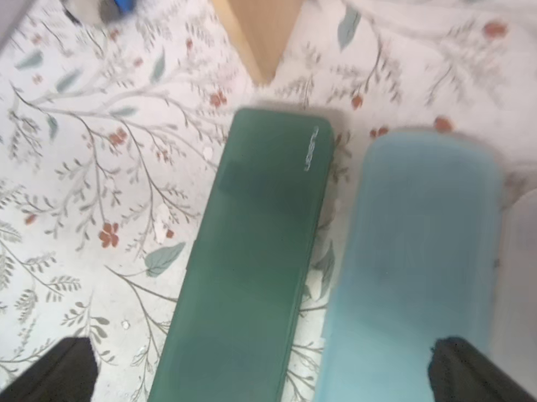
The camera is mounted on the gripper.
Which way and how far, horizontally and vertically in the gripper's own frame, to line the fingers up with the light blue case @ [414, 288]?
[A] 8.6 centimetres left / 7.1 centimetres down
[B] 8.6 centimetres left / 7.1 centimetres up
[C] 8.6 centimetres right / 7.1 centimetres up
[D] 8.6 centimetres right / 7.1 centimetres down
D
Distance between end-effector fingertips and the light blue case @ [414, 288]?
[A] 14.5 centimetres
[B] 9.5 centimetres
A
